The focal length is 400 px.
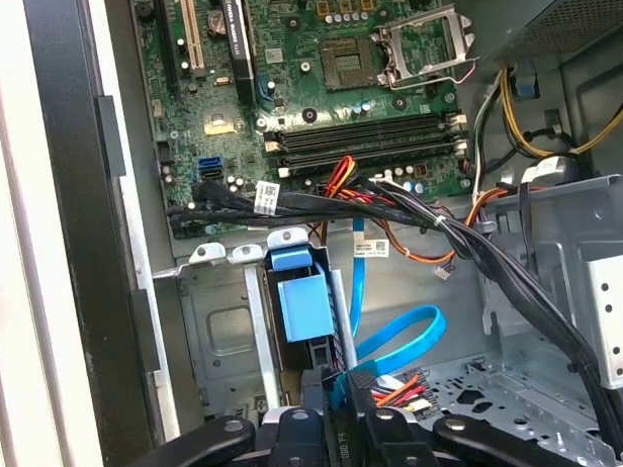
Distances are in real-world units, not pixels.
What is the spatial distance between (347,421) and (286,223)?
134 mm

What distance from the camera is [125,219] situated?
152 mm

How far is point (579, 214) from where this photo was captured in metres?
0.23

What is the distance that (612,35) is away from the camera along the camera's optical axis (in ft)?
0.96

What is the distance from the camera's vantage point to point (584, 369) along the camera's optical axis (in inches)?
8.26

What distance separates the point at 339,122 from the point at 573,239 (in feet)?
0.60

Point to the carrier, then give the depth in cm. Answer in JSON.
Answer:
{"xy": [304, 306], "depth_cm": 17.2}

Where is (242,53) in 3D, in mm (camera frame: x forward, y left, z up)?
(242, 42, 109)

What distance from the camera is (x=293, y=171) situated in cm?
29.3

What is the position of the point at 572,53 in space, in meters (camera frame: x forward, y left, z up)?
(0.319, -0.209, 0.145)

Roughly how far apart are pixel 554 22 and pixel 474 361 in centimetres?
26.0

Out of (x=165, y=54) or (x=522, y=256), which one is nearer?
(x=522, y=256)

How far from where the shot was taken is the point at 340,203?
0.802 ft

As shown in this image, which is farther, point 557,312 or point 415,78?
point 415,78

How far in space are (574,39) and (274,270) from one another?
28.8cm

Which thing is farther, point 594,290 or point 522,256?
point 522,256

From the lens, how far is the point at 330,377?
0.562ft

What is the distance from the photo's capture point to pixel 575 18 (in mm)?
255
